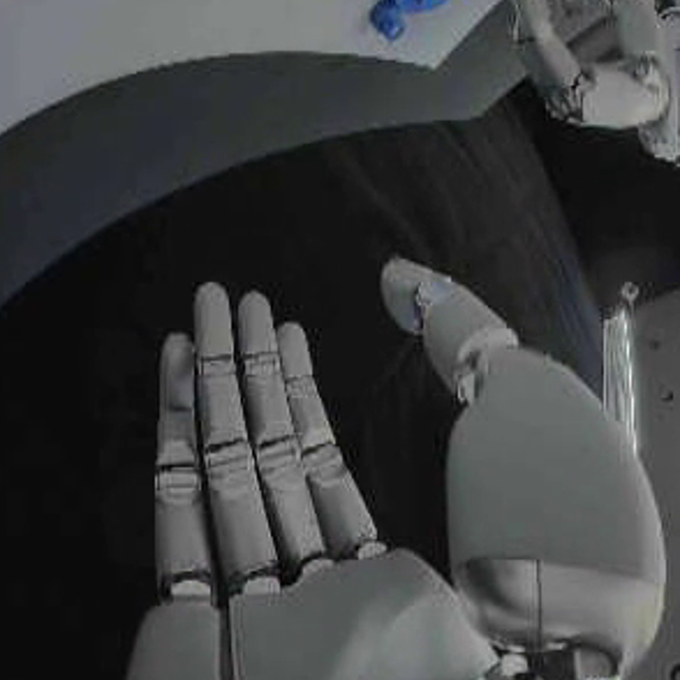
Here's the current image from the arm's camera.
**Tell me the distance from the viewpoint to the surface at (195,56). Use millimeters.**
around 134 millimeters

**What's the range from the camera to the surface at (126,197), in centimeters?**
around 18 centimeters

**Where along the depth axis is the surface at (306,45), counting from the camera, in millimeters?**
around 178 millimeters

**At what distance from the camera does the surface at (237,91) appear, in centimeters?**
around 18 centimeters

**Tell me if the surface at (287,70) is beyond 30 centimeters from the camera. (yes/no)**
no

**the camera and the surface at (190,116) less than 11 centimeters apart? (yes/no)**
no

